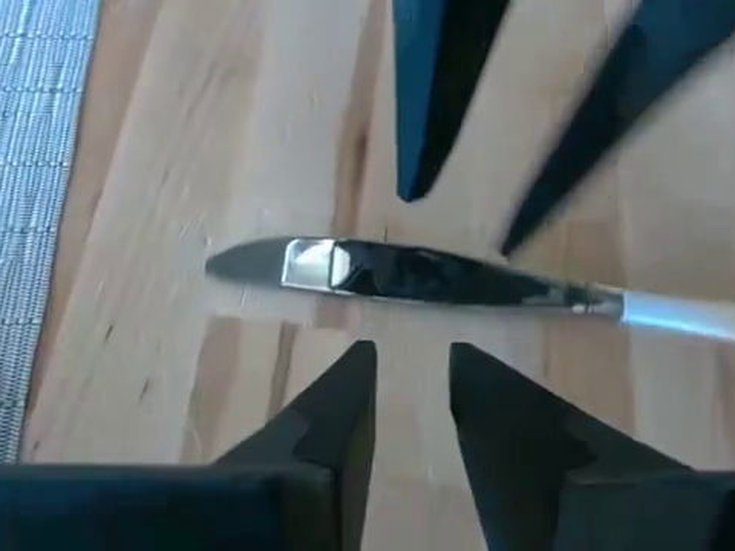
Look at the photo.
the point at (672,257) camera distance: 16.6 centimeters
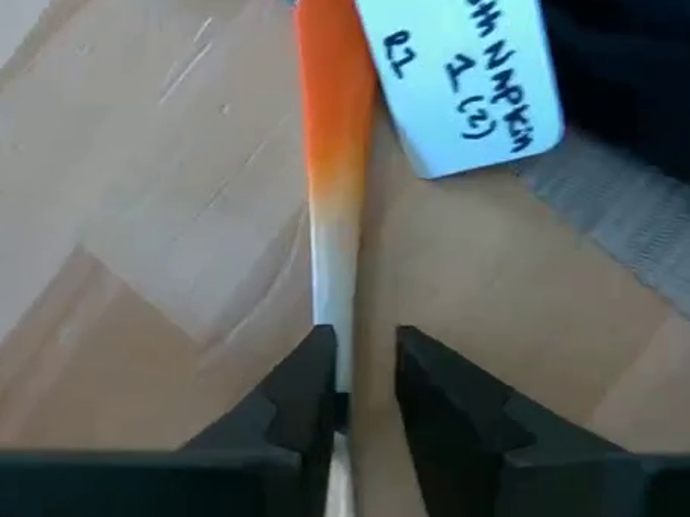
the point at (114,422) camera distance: 12.2 centimeters
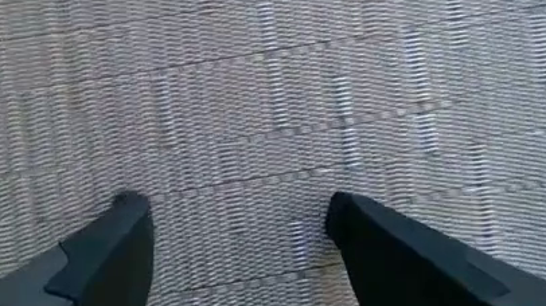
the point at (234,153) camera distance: 10.6 centimeters
